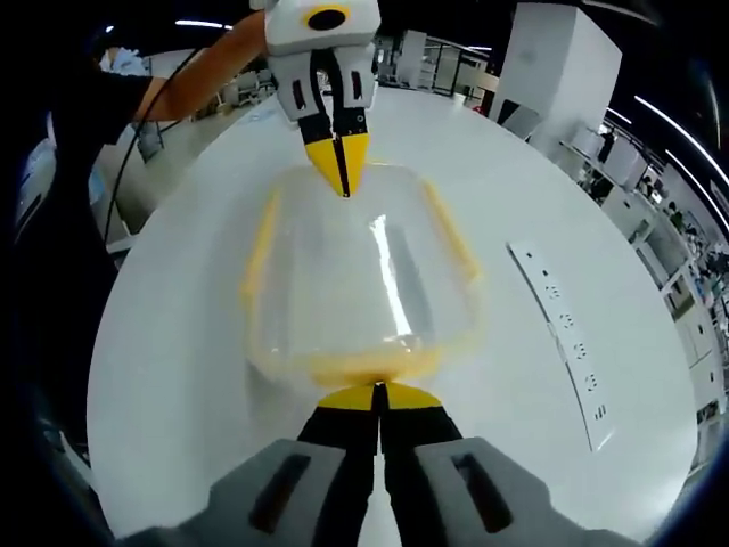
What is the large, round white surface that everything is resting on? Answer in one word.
Table
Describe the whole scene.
Two grippers with yellow tips are at a clear plastic container with yellow edges, over a white surface. A long white power strip lies off to the right, and a person in dark clothing is on the left. Behind them is a large indoor space with white furniture and bright strip lights.
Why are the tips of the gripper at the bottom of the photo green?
The tips of that gripper are yellow, not green.
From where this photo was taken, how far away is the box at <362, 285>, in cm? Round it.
The depth is 23 centimeters.
